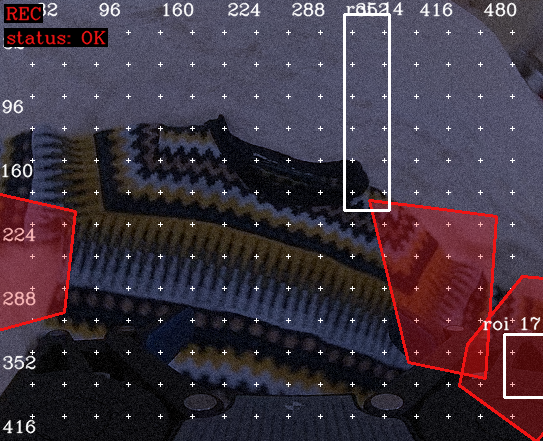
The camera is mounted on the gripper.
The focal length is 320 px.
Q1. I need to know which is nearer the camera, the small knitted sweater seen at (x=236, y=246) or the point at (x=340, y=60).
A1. the small knitted sweater seen at (x=236, y=246)

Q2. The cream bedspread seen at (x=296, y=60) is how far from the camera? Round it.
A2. 0.46 m

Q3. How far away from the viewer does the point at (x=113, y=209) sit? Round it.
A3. 0.28 m

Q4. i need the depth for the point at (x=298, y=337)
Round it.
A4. 0.27 m

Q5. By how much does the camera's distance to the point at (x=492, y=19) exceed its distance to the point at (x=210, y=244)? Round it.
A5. 0.73 m

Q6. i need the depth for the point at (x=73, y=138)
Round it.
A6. 0.29 m

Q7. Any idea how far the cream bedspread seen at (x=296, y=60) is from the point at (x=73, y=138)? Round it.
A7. 0.35 m

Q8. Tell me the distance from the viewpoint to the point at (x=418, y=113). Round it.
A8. 0.49 m

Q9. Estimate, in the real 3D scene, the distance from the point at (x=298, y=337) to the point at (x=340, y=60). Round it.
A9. 0.47 m

